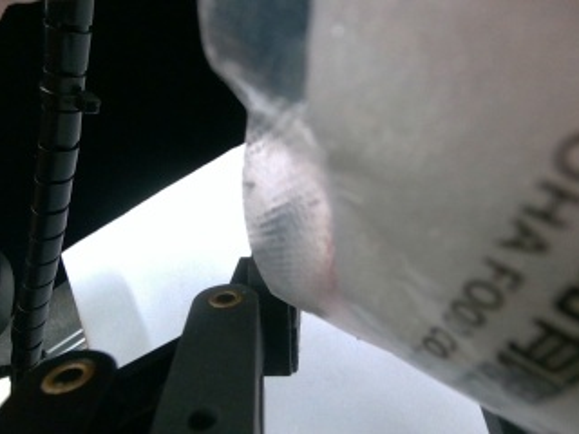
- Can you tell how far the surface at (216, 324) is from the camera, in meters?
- ~0.077 m
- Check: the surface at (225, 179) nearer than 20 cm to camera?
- No
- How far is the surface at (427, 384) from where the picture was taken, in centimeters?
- ~19.6 cm
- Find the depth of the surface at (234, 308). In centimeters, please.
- ~8.2 cm
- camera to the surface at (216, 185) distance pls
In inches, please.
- ~14.4 in
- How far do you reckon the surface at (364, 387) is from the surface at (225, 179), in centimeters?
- ~22.7 cm
